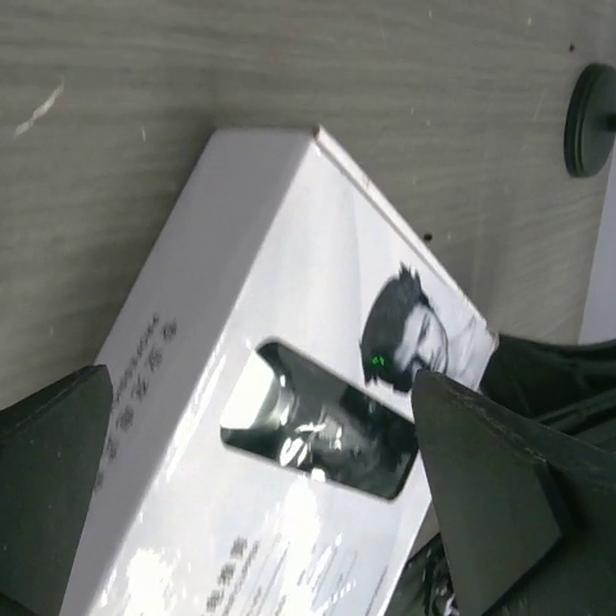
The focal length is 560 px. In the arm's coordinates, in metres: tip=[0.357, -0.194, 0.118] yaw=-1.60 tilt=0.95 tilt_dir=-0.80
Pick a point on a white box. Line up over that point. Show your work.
White box: at (236, 533)
Going straight down, the gripper lands at: (77, 309)
Gap right in the picture ≈ 0.029 m
Gap up in the picture ≈ -0.086 m
Picture right, in the arm's axes = (cos(yaw), sin(yaw)) = (cos(-1.60), sin(-1.60)) = (-0.029, -1.000)
Picture up, in the arm's axes = (-sin(yaw), cos(yaw)) = (1.000, -0.029)
Move = gap right · picture right + gap up · picture up = 0.029 · (-0.029, -1.000) + (-0.086) · (1.000, -0.029) = (-0.087, -0.027) m
Target = tip + move = (0.357, -0.194) + (-0.087, -0.027) = (0.270, -0.221) m
Distance to move = √((-0.087)² + (-0.027)²) = 0.091 m
Lined up before the move (within 0.02 m)? 0.091 ≥ 0.02, so no
